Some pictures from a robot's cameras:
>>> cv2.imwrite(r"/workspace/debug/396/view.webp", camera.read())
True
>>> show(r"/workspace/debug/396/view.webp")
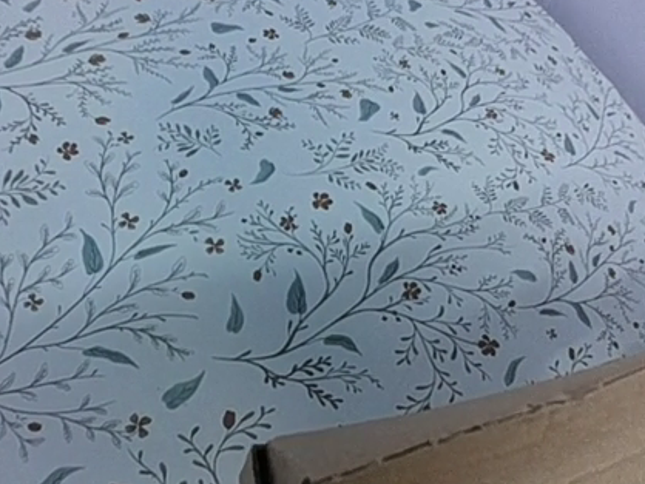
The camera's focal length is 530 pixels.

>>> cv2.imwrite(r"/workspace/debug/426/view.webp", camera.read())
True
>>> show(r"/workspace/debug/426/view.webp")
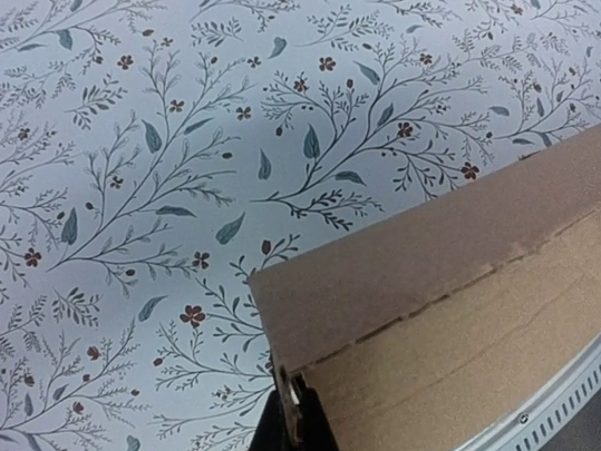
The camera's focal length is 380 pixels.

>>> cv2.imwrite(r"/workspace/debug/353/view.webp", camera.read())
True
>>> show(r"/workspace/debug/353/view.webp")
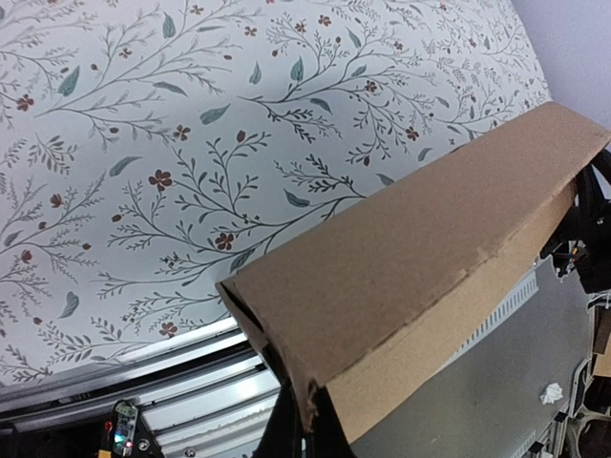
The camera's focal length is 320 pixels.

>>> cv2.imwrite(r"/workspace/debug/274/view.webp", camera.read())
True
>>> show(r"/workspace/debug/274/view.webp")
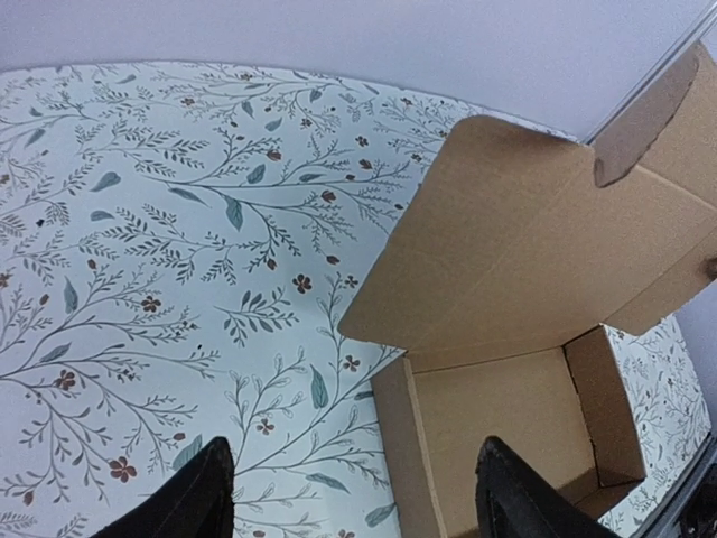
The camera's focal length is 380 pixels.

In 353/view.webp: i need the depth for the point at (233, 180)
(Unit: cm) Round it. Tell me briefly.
The depth is 28 centimetres.
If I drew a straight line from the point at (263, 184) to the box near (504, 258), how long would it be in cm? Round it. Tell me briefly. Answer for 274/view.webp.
Best guess: 25 centimetres.
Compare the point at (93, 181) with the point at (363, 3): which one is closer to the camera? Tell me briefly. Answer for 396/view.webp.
The nearer one is the point at (93, 181).
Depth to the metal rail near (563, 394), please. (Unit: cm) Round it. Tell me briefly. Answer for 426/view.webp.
30 centimetres, roughly.
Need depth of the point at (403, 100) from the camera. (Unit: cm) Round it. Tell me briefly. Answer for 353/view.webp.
Depth: 36 centimetres.
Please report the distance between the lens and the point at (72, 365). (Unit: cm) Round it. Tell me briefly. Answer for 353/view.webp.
Depth: 22 centimetres.
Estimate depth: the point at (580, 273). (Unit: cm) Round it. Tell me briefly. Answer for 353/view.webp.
18 centimetres from the camera.
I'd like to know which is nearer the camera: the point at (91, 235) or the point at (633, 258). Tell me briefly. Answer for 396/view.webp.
The closer one is the point at (91, 235).
